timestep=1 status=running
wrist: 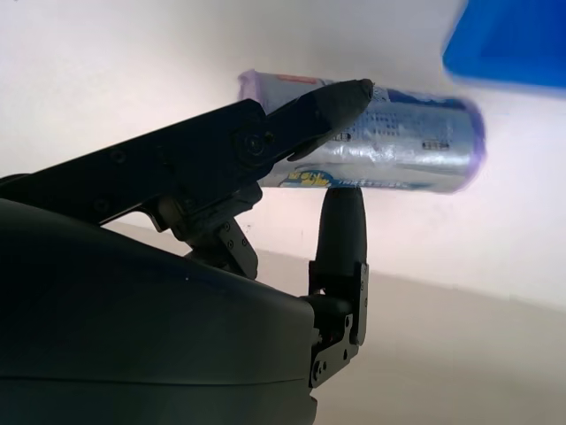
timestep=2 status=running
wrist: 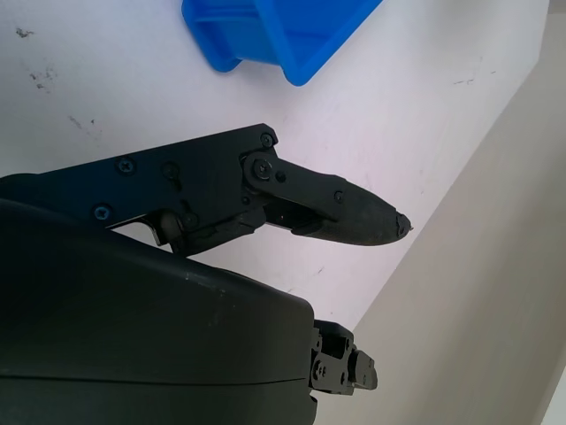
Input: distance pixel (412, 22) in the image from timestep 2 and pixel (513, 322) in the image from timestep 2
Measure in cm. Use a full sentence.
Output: From pixel (412, 22) in the image from timestep 2 to pixel (513, 322) in the image from timestep 2 it is 50.9 centimeters.
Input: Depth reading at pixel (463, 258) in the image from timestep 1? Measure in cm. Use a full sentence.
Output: From the lens, pixel (463, 258) in the image from timestep 1 is about 42.7 centimeters away.
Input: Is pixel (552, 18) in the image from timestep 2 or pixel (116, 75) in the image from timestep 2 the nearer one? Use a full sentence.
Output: Looking at pixel (552, 18) in the image from timestep 2 and pixel (116, 75) in the image from timestep 2, what sits nearer the lens is pixel (116, 75) in the image from timestep 2.
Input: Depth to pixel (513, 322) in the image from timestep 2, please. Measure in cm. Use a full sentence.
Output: The depth of pixel (513, 322) in the image from timestep 2 is 58.4 centimeters.
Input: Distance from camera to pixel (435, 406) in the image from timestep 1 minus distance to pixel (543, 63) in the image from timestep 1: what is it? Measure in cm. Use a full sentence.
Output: How much farther pixel (435, 406) in the image from timestep 1 is than pixel (543, 63) in the image from timestep 1 from the camera: 48.6 centimeters.
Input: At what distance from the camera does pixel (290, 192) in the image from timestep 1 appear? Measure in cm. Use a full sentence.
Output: From the look of it, pixel (290, 192) in the image from timestep 1 is 35.0 centimeters from the camera.
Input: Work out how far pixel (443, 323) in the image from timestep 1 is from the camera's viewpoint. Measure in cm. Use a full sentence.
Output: Seen from the camera, pixel (443, 323) in the image from timestep 1 lies at a depth of 56.2 centimeters.
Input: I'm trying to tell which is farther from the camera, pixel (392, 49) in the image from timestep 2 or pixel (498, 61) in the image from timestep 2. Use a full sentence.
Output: Between pixel (392, 49) in the image from timestep 2 and pixel (498, 61) in the image from timestep 2, the more distant from the lens is pixel (498, 61) in the image from timestep 2.
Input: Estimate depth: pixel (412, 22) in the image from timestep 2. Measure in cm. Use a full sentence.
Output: The distance from the camera to pixel (412, 22) in the image from timestep 2 is 37.0 centimeters.
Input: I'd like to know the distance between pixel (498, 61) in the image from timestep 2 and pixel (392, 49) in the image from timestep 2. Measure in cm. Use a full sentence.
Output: The 3D distance between pixel (498, 61) in the image from timestep 2 and pixel (392, 49) in the image from timestep 2 comes to 36.0 centimeters.
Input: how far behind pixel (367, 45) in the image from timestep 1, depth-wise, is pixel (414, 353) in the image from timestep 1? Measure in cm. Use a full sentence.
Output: Seen from the camera, pixel (414, 353) in the image from timestep 1 lies further off than pixel (367, 45) in the image from timestep 1 by about 38.9 centimeters.
